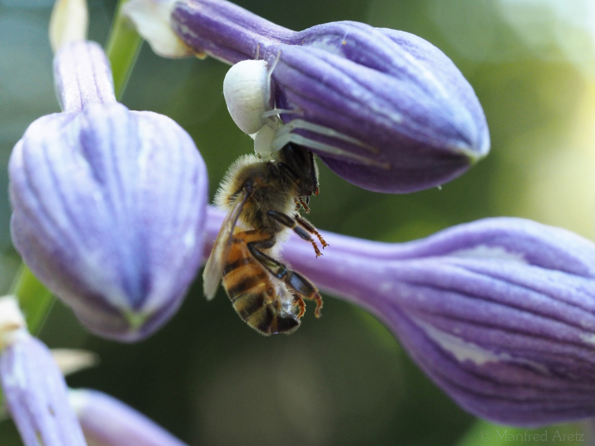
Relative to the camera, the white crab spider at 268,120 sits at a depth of three inches.
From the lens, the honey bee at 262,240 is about three inches away.
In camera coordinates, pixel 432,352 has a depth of three inches.
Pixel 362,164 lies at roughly three inches from the camera.
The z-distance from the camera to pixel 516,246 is three inches.
